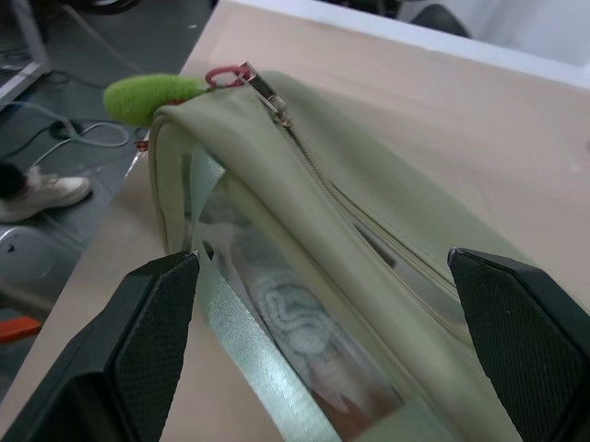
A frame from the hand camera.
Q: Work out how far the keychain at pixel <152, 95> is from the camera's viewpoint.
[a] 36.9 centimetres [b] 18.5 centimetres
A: [b]
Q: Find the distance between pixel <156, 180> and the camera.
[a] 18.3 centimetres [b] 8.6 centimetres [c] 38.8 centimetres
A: [a]
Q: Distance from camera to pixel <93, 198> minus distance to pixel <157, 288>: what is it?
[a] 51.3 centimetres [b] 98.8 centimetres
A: [b]
